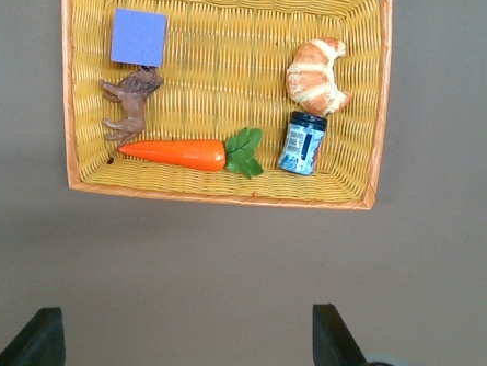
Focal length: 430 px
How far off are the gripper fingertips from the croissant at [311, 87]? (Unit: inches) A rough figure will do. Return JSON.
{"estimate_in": 16}
